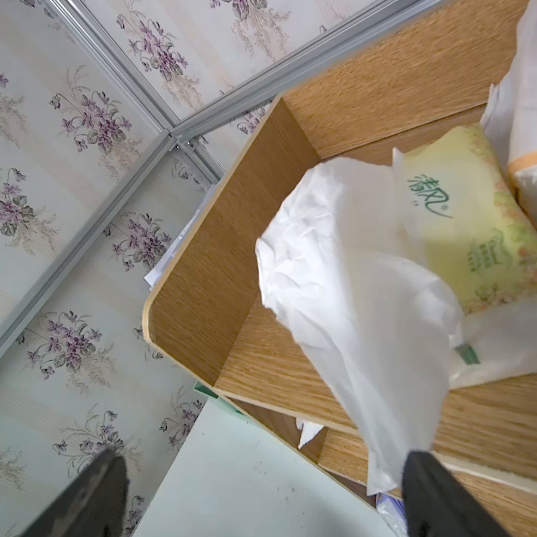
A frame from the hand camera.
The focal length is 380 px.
Q1. What lateral offset do the fingertips have to make up to be aligned with the loose white tissue near (354, 301)? [meters]
A1. Right 0.029 m.

Q2. Along the direction of approach, how far does the loose white tissue near (354, 301) lie ahead of the tips? [meters]
A2. About 0.031 m.

Q3. Does pointing the jaws straight at the loose white tissue near (354, 301) require an upward or a downward shift in the gripper camera image?
A3. Up.

